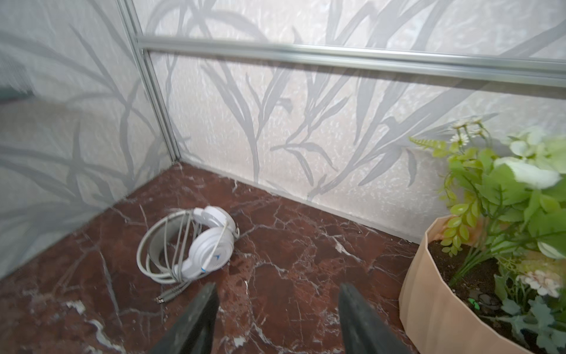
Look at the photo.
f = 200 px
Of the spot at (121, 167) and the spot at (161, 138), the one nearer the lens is the spot at (121, 167).
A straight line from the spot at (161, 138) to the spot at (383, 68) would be 785 millimeters long.
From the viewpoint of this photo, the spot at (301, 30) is 436 millimeters away.
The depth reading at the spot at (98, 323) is 369 millimeters.
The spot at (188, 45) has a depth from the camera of 528 millimeters.
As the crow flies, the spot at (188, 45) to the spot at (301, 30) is 307 millimeters.
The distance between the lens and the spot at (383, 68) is 379 millimeters.
